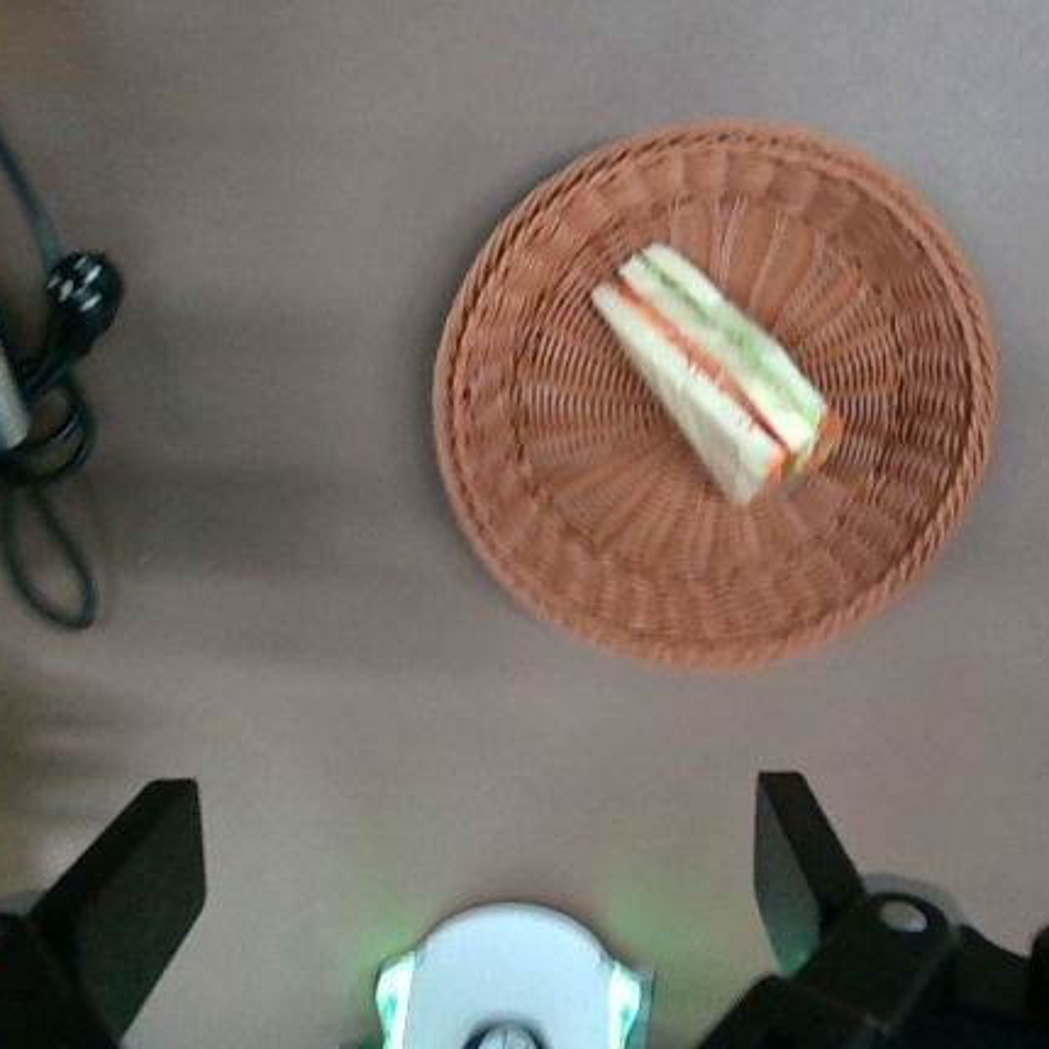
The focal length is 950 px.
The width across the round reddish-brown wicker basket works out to 0.292 meters.
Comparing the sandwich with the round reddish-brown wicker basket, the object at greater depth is the round reddish-brown wicker basket.
